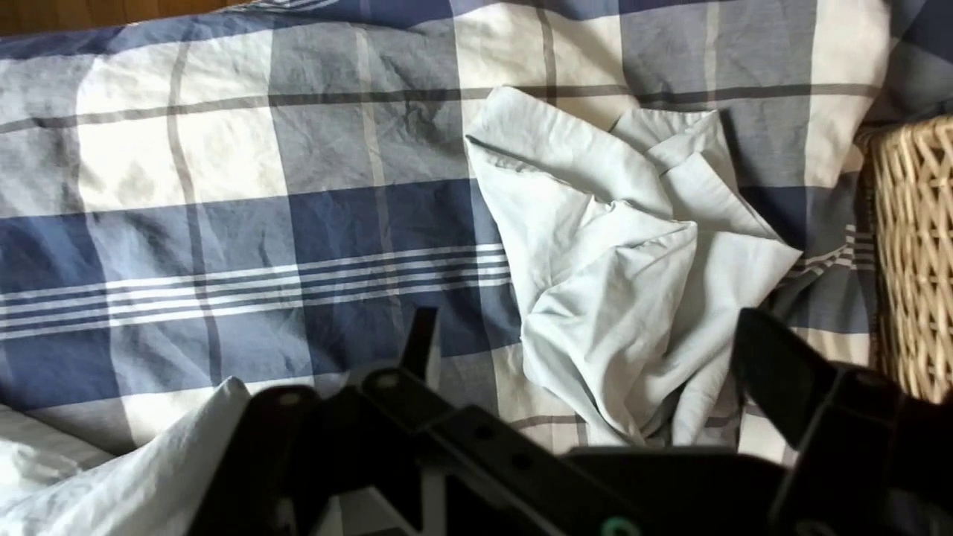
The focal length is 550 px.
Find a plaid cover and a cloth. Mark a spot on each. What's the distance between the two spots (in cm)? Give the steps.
Plaid cover: at (243, 209), depth ~ 46.2 cm
Cloth: at (643, 251), depth ~ 42.9 cm
Difference across the image ~ 33.1 cm
Depth difference = 46.2 - 42.9 = 3.3 cm
Total distance = sqrt(difference across the image**2 + depth difference**2) = sqrt(33.1**2 + 3.3**2) = 33.3 cm
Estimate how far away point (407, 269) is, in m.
0.477
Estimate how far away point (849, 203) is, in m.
0.461
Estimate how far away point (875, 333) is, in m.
0.503
